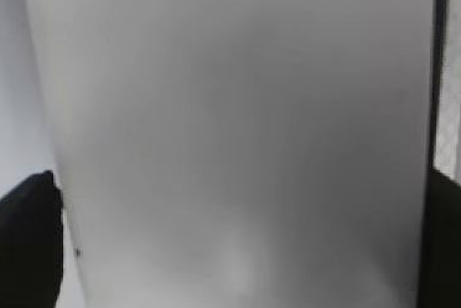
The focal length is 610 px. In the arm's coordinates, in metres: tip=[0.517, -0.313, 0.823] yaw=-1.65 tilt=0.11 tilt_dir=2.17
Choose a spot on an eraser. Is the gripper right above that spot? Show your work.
Eraser: pixel (232, 128)
Where the gripper would land: (228, 209)
Gap right in the picture ≈ 0.001 m
Gap up in the picture ≈ 0.027 m
Picture right, in the arm's axes = (cos(yaw), sin(yaw)) = (cos(-1.65), sin(-1.65)) = (-0.079, -0.997)
Picture up, in the arm's axes = (-sin(yaw), cos(yaw)) = (0.997, -0.079)
Move = gap right × picture right + gap up × picture up = 0.001 × (-0.079, -0.997) + 0.027 × (0.997, -0.079) = (0.027, -0.003) m
New position = tip + move = (0.517, -0.313) + (0.027, -0.003) = (0.544, -0.316) m
Length of the move = √(0.027² + (-0.003)²) = 0.027 m
Lined up (within 0.02 m)? 0.027 ≥ 0.02, so no
